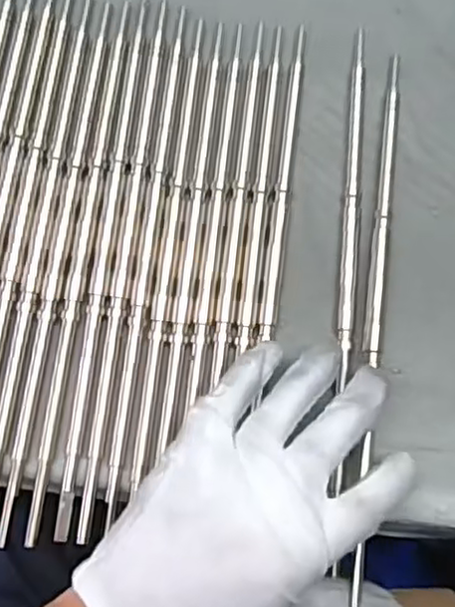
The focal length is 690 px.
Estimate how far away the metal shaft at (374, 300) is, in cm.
32.5
